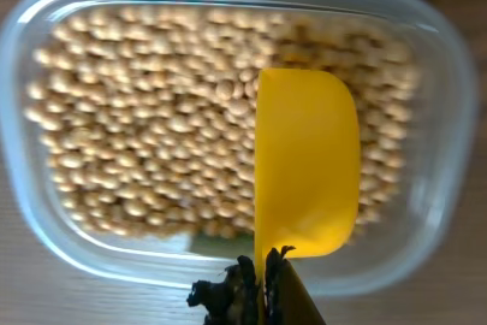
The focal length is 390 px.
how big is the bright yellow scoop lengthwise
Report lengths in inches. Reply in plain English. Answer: It measures roughly 2.2 in.
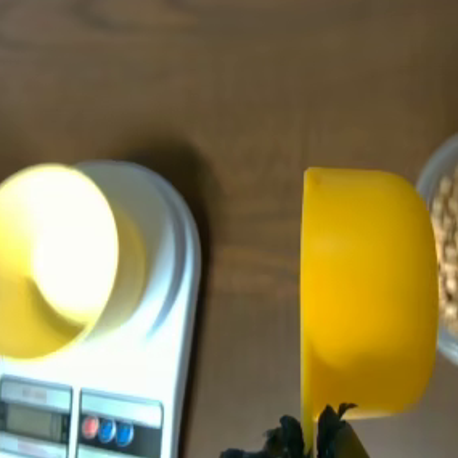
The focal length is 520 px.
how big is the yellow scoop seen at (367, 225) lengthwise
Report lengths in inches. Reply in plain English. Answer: It measures roughly 2.2 in.
